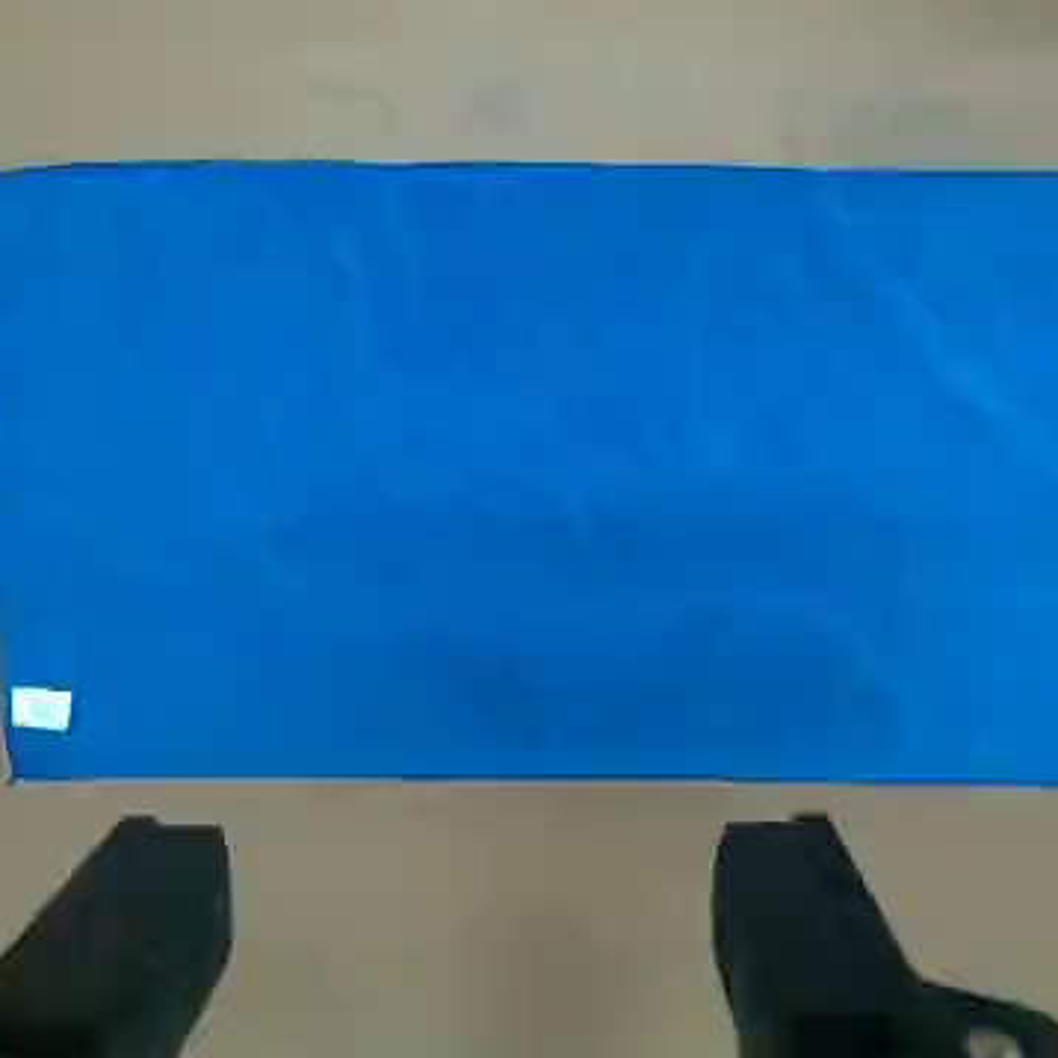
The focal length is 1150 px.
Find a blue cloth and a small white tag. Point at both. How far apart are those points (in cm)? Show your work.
Blue cloth: pixel (397, 468), depth ≈ 62.8 cm
Small white tag: pixel (33, 704), depth ≈ 65.1 cm
Difference in the image plane ≈ 25.1 cm
Depth difference = 65.1 - 62.8 = 2.3 cm
Straight-line distance = sqrt(difference in the image plane^2 + depth difference^2) = sqrt(25.1^2 + 2.3^2) = 25.2 cm
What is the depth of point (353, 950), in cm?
68.0
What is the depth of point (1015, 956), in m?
0.682
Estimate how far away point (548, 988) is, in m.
0.684
